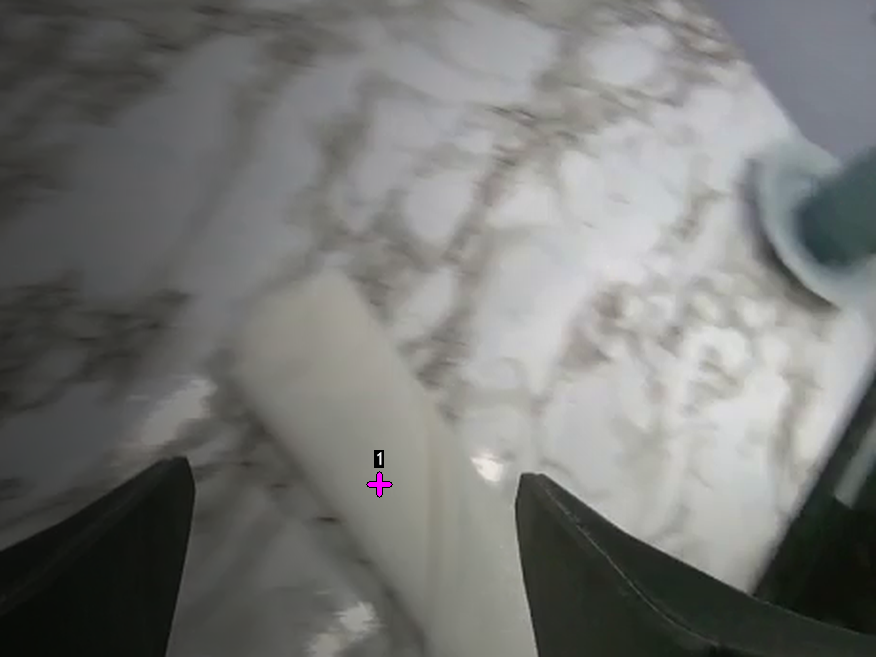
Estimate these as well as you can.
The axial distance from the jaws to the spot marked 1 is 12.8 cm.
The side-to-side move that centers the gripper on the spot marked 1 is 0.4 cm right.
